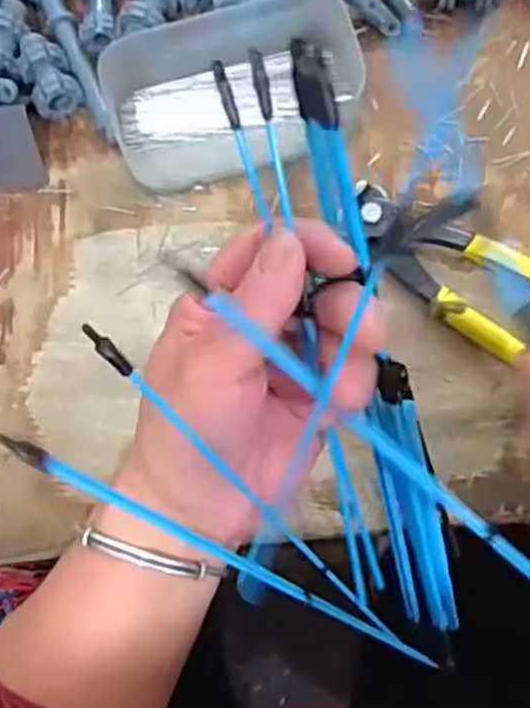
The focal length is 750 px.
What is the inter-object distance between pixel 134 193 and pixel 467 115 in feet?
0.560

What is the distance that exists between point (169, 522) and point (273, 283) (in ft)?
0.301

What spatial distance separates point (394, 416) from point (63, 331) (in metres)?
0.176

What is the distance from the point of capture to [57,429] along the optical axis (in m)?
0.366

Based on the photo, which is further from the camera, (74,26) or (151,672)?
(74,26)

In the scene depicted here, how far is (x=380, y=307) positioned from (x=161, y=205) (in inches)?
4.79

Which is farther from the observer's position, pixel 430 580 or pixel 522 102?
pixel 522 102

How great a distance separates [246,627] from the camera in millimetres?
1090

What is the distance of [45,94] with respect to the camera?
1.274 feet

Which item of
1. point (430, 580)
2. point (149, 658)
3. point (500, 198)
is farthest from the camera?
point (500, 198)

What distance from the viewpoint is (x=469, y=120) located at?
0.391 m

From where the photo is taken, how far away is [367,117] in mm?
394

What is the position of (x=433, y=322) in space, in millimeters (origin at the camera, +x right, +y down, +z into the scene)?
(80, -14, 358)

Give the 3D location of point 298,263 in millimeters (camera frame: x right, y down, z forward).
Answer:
(11, -28, 245)

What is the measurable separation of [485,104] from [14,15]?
237 mm

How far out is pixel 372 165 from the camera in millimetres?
386

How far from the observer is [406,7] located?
409 mm

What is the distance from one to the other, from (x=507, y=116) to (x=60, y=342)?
24.8 cm

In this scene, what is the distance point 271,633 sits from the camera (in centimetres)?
107.9

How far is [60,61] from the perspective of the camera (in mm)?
397

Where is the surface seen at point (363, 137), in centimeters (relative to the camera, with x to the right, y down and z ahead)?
(4.9, -10.6, 39.2)

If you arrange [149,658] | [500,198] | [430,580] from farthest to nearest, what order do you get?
[500,198]
[430,580]
[149,658]

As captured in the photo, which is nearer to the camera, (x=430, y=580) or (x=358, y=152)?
(x=430, y=580)
